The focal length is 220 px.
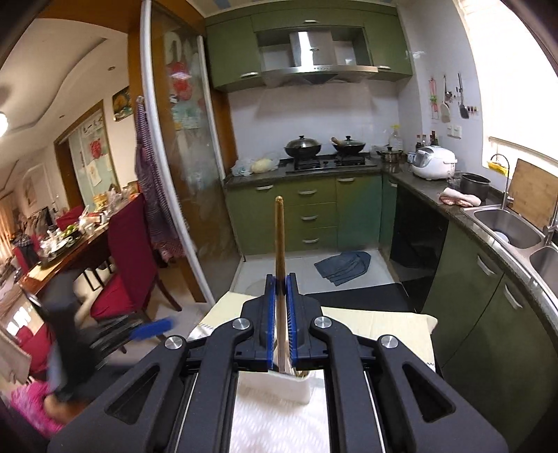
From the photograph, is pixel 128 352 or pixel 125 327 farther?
pixel 128 352

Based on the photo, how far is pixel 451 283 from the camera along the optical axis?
0.73 meters

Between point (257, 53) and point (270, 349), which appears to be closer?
point (270, 349)

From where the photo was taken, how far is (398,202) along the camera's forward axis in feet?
4.31

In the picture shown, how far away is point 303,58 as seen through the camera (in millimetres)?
1376

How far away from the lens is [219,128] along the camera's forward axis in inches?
65.27

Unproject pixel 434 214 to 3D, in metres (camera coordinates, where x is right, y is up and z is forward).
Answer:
(0.799, 0.076, 0.869)

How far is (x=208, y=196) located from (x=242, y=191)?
342 mm

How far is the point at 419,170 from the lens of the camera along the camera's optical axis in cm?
114.6

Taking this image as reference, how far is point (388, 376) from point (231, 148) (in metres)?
2.12

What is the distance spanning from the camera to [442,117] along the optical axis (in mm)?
1151

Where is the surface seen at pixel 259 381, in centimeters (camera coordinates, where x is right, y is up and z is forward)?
(-2.8, -25.4, 29.3)

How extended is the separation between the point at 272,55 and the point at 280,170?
4.018ft

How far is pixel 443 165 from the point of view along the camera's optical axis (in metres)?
1.02

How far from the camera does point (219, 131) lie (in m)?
1.67

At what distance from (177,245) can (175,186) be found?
0.42 meters

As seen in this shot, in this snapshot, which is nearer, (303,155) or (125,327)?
(125,327)
